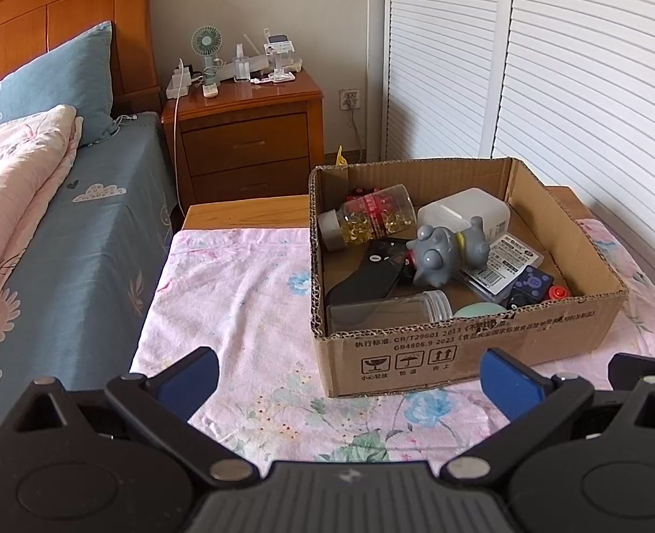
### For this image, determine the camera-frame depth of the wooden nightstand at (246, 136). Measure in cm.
approx. 111.9 centimeters

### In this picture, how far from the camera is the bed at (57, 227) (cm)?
approx. 66.8 centimeters

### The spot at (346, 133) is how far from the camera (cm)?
approx. 161.4 centimeters

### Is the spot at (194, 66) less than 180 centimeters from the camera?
yes

